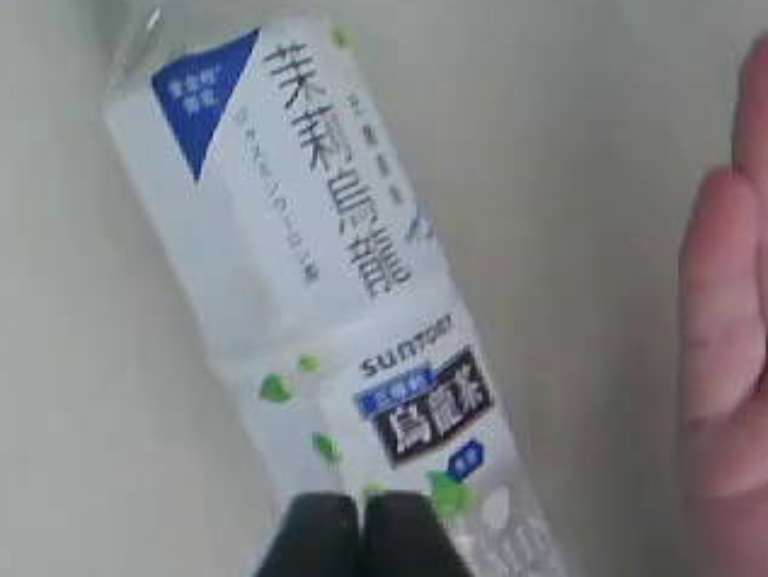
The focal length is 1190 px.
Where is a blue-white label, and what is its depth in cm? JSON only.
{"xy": [323, 260], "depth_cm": 26.7}
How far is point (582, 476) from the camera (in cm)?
35.9
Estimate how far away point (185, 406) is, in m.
0.33
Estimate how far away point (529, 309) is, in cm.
35.2
